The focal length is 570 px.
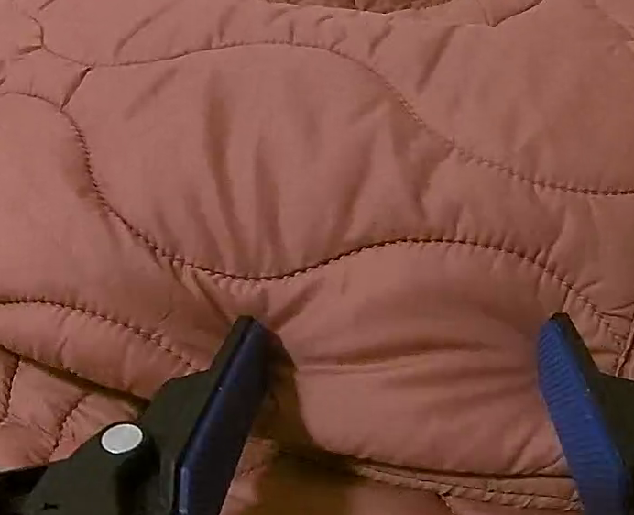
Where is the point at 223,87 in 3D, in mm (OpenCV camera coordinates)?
(-26, -45, 146)

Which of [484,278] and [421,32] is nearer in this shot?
[484,278]

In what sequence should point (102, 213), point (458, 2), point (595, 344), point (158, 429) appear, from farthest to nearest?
point (458, 2)
point (102, 213)
point (595, 344)
point (158, 429)

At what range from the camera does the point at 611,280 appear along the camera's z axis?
0.113 m

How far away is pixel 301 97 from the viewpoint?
139 millimetres

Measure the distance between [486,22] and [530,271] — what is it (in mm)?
162

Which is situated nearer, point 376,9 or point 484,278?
point 484,278

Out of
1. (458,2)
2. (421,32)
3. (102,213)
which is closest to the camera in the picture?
(102,213)

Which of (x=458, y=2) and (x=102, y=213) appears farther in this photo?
(x=458, y=2)

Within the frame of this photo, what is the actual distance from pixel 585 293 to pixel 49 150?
0.143 meters

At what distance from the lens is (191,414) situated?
0.292ft

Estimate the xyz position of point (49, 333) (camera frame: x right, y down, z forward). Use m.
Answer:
(-0.066, 0.020, 0.126)

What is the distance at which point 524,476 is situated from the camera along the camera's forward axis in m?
0.106

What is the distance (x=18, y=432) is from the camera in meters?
0.127

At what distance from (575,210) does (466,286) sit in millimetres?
32

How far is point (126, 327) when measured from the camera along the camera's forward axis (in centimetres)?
12.5

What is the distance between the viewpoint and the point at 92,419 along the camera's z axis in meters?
0.129

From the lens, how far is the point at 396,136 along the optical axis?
12.8 centimetres

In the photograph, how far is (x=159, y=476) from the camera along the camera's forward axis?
7.9 cm

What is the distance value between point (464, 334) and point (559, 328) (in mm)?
19

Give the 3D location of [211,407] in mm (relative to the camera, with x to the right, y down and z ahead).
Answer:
(-18, 25, 91)

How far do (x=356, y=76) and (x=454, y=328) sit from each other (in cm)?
7.2

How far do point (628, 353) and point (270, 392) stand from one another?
7.8 centimetres
